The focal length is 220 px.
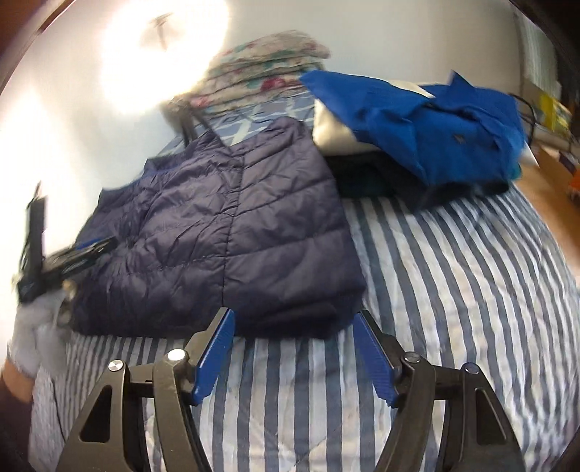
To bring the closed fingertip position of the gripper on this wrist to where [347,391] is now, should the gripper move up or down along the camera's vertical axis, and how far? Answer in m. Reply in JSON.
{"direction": "down", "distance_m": 0.063}

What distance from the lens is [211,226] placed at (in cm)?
21.7

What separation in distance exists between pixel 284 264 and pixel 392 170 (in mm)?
153

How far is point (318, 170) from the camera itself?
21.5 cm

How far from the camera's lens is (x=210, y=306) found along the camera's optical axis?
17.3 centimetres

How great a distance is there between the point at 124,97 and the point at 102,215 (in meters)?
0.542

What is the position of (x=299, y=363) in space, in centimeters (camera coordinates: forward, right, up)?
(15.9, 1.0, -8.5)

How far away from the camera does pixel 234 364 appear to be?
16.8 centimetres

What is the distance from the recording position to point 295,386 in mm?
148

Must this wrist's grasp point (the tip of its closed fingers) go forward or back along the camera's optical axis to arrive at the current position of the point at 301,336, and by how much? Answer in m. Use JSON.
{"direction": "forward", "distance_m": 0.036}

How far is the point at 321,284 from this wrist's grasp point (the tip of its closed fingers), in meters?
0.033

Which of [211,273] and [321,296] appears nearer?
[321,296]

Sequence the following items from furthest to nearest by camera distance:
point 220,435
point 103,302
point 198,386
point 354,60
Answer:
1. point 354,60
2. point 103,302
3. point 220,435
4. point 198,386

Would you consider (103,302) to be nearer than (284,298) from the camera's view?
No

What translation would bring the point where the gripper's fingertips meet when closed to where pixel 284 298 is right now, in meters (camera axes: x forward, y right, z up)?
(0.023, -0.002, 0.005)

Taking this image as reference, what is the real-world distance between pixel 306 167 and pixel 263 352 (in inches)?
7.09

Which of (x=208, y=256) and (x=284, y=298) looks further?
(x=208, y=256)

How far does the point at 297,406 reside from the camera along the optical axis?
0.450ft

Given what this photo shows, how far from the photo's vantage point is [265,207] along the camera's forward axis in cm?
21.3

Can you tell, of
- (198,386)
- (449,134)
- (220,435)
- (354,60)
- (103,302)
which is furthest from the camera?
(354,60)

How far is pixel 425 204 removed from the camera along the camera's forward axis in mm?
221

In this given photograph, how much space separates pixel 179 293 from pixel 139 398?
12.7 cm

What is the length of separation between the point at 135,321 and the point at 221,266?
12.0cm

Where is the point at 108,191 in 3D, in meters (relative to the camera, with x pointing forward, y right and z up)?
(0.435, -0.450, 0.151)

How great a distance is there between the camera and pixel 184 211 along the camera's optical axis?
0.263m

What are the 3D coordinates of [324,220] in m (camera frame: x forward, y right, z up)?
(0.180, 0.030, 0.025)

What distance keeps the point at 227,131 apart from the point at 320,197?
1.812 feet
